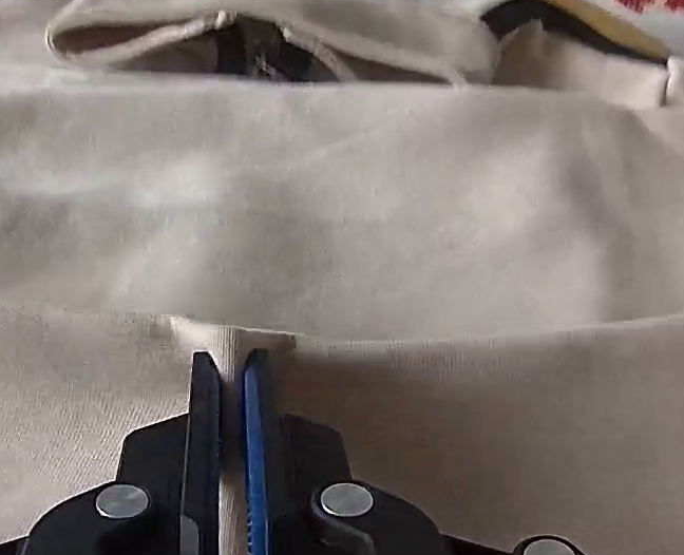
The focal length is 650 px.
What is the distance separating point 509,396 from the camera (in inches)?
6.08

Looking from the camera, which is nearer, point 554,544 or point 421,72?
point 554,544

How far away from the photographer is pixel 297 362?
140 mm

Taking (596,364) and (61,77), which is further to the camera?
(61,77)

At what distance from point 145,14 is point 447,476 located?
227mm

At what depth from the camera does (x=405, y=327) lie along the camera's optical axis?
207 mm

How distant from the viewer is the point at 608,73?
299 mm

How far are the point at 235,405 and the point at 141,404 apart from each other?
3.5cm

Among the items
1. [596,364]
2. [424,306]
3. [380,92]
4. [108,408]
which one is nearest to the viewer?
[108,408]

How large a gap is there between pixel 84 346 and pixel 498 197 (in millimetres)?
159

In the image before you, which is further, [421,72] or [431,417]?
[421,72]

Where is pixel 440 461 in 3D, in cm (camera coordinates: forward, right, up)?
(14.8, 2.4, -4.3)

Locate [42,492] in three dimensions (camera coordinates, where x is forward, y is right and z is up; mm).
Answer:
(127, -64, -49)

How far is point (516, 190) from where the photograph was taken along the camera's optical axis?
0.24m

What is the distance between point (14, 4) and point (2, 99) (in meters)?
0.10

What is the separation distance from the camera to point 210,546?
76mm

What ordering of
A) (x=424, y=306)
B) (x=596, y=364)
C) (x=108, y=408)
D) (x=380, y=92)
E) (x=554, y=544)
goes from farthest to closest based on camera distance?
1. (x=380, y=92)
2. (x=424, y=306)
3. (x=596, y=364)
4. (x=108, y=408)
5. (x=554, y=544)

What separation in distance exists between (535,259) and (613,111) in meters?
0.09

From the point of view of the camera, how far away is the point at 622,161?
0.25 meters

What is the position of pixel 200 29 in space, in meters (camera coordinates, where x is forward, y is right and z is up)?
(0.251, -0.057, 0.103)

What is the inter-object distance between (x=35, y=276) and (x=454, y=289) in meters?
0.14

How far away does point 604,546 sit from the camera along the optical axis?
0.15 metres

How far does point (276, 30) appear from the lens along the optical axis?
0.862 feet
